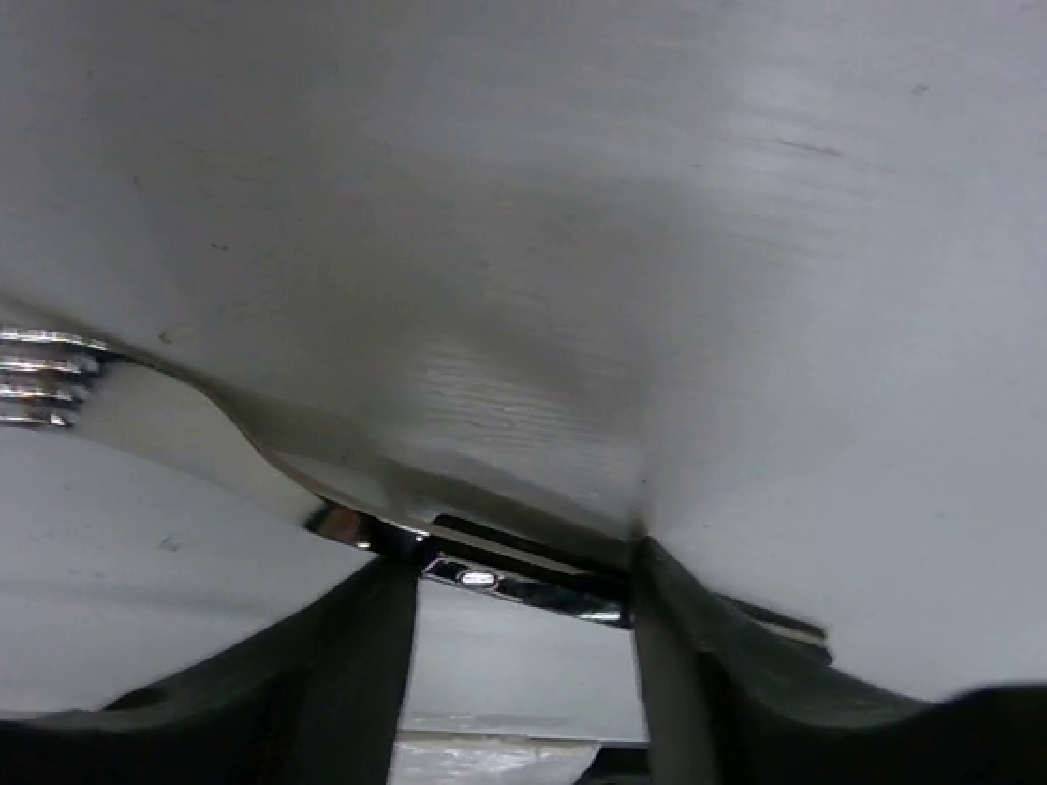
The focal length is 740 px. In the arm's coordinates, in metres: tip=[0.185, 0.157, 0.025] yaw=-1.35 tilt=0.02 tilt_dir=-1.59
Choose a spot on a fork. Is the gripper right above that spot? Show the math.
Fork: at (60, 383)
Going straight down, the gripper lands at: (522, 550)
Gap right in the image ≈ -0.066 m
Gap up in the image ≈ 0.051 m
Image right, in the arm's axes = (cos(yaw), sin(yaw)) = (cos(-1.35), sin(-1.35)) = (0.219, -0.976)
Image up, in the arm's axes = (-sin(yaw), cos(yaw)) = (0.976, 0.219)
Move = gap right × image right + gap up × image up = -0.066 × (0.219, -0.976) + 0.051 × (0.976, 0.219) = (0.035, 0.076) m
Goal = tip + move = (0.185, 0.157) + (0.035, 0.076) = (0.220, 0.233) m
Distance to move = √(0.035² + 0.076²) = 0.084 m
Lined up (within 0.02 m)? 0.084 ≥ 0.02, so no
